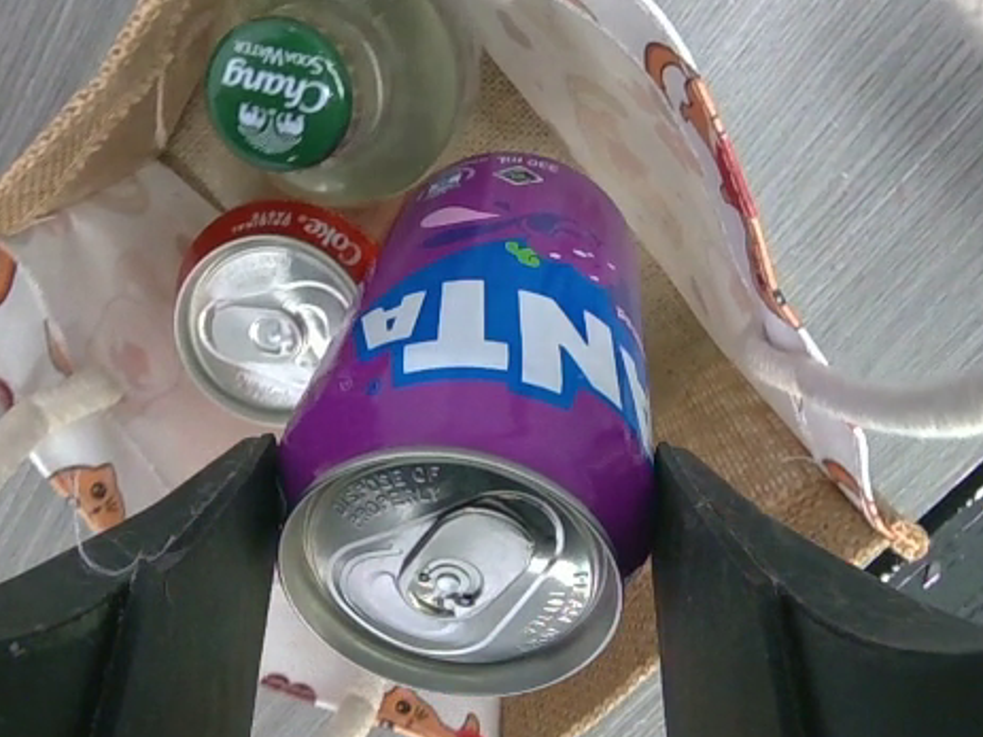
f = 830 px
Q: Ignore everything else; how wide is the green cap?
Options: 0.4 inches | 1.6 inches | 0.6 inches | 1.0 inches
A: 1.0 inches
Q: Hey, how wide's the purple Fanta can?
Options: 9.1 inches | 2.3 inches | 18.1 inches | 4.6 inches
A: 2.3 inches
Q: Compute the depth of the purple Fanta can in camera coordinates.
Options: 9.6 inches | 19.2 inches | 4.8 inches
A: 4.8 inches
Q: The green cap is how far from the camera?
Options: 27.8 inches | 2.6 inches | 12.6 inches | 5.7 inches
A: 5.7 inches
